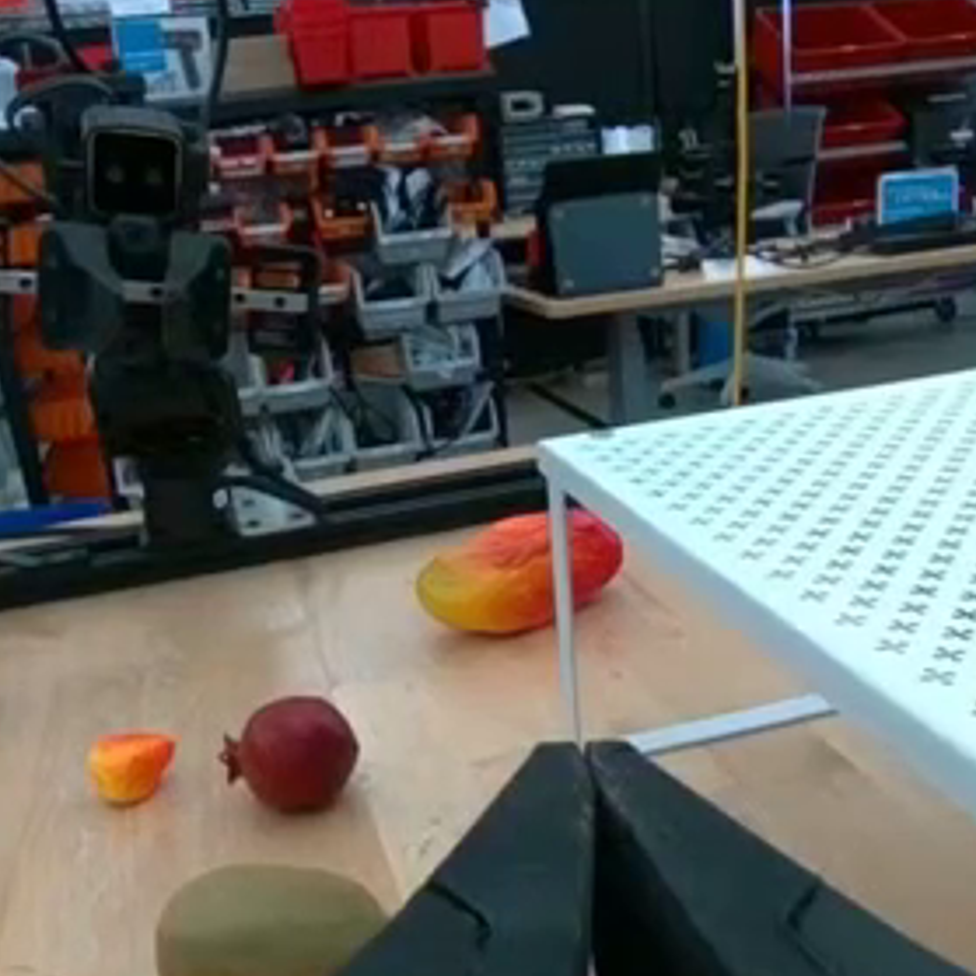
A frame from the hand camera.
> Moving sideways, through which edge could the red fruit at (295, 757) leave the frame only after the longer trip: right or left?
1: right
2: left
1: right
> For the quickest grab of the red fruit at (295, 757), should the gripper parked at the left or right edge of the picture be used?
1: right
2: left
2: left
